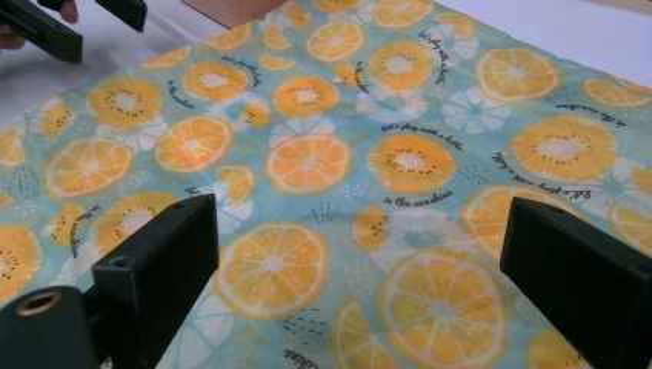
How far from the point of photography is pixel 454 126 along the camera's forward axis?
21.1 cm

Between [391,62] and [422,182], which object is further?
[391,62]

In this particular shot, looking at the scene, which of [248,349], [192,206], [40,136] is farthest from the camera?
[40,136]

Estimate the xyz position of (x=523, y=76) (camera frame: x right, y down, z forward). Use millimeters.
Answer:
(141, -77, 237)

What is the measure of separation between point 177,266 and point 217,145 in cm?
15.4

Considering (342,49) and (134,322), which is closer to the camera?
(134,322)

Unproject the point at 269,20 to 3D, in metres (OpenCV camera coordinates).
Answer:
(-0.050, -0.148, 0.301)

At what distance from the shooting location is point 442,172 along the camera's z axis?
0.610 ft

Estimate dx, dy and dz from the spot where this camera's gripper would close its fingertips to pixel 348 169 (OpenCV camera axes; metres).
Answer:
(0.004, -0.015, 0.082)

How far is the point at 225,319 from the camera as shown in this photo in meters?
0.14

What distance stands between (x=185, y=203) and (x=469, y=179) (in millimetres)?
149

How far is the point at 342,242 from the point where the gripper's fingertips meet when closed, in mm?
54

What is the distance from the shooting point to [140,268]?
61 millimetres

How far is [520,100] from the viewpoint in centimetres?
22.2

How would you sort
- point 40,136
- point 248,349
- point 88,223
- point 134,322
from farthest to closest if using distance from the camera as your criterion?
point 40,136
point 88,223
point 248,349
point 134,322

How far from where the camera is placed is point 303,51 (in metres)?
0.28

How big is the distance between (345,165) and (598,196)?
5.16 inches

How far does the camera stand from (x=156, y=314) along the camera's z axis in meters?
0.07

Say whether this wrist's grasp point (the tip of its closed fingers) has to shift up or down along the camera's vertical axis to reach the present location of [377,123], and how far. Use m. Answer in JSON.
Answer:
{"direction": "up", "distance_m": 0.046}

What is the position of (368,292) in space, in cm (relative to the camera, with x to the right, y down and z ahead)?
(1.9, 4.7, 14.4)

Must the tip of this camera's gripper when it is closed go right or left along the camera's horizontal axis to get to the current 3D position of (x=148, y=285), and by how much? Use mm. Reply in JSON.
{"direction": "left", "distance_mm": 42}

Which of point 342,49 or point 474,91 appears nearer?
point 474,91

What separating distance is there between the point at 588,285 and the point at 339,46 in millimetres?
249

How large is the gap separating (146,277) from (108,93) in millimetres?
240

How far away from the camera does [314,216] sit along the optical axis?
0.573 feet

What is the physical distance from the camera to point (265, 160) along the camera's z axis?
0.20m

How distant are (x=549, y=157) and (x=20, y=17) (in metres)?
0.33
